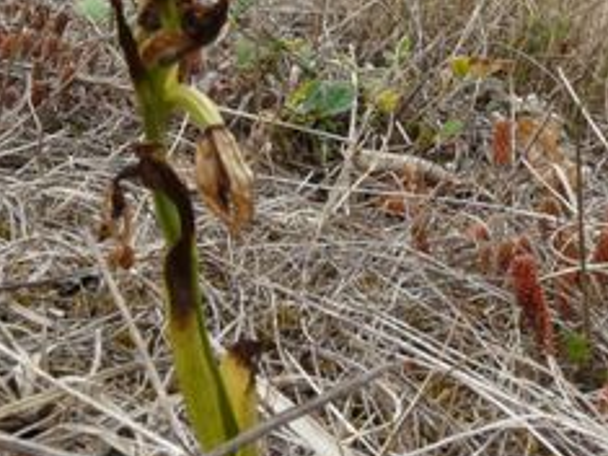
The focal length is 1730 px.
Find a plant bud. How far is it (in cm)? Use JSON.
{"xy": [223, 177], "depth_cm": 43.5}
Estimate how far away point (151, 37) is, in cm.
43.8
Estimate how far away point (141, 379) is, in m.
0.65
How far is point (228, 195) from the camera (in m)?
0.43
